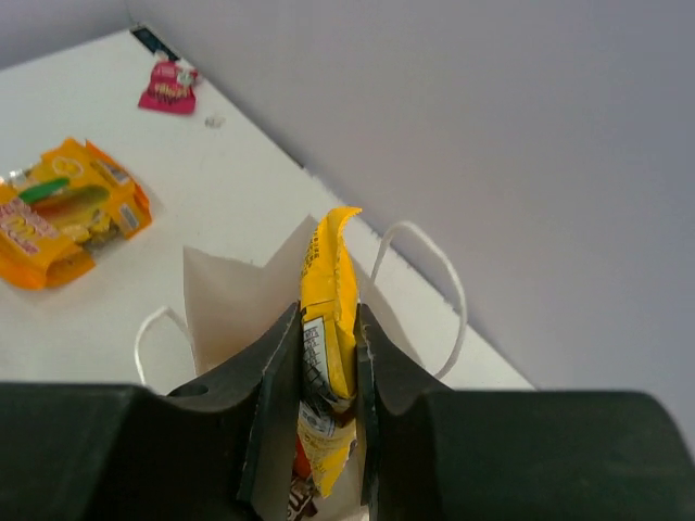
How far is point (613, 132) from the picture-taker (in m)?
0.340

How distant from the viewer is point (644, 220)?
0.360 m

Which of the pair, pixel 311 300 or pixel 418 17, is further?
pixel 418 17

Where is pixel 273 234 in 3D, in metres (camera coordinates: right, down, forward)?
(-0.107, -0.046, 0.610)

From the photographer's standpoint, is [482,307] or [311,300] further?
[482,307]

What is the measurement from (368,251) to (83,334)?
1.250 ft

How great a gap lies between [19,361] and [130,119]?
15.35 inches

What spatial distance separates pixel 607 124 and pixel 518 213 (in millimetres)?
126

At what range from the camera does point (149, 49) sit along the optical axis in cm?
74.7

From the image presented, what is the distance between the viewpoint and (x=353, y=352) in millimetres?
119

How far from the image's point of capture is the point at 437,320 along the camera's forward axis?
1.952 feet

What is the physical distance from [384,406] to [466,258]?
0.500m

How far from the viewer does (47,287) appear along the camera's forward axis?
510 millimetres

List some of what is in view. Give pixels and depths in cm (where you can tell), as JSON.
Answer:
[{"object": "orange pouch", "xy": [64, 212], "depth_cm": 50.3}, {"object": "dark bar", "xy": [295, 497]}, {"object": "magenta packet", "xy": [167, 86], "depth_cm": 69.8}]

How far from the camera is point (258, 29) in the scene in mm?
576

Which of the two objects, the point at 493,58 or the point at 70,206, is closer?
the point at 493,58

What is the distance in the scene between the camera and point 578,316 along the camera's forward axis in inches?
18.33

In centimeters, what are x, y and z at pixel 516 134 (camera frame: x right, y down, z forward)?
(15.9, -12.6, 40.0)
